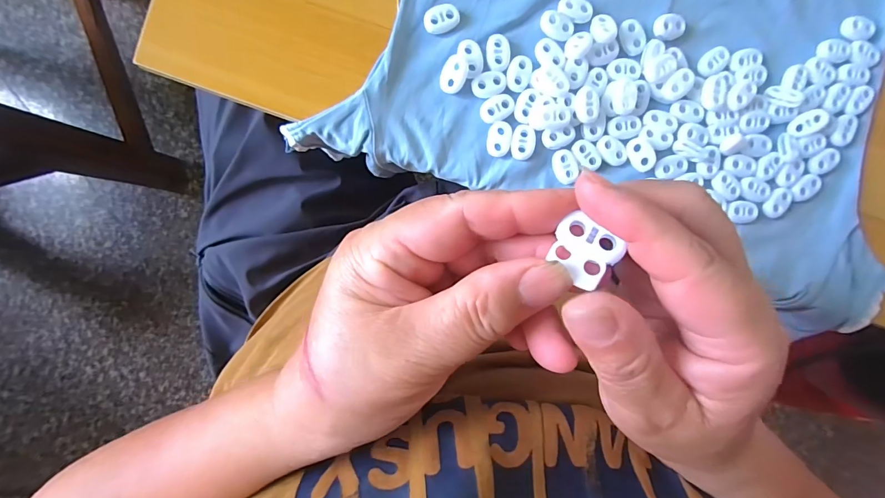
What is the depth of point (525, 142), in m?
0.251
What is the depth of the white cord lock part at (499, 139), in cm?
25.3
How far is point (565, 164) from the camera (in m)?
0.255
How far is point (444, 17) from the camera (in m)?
0.241
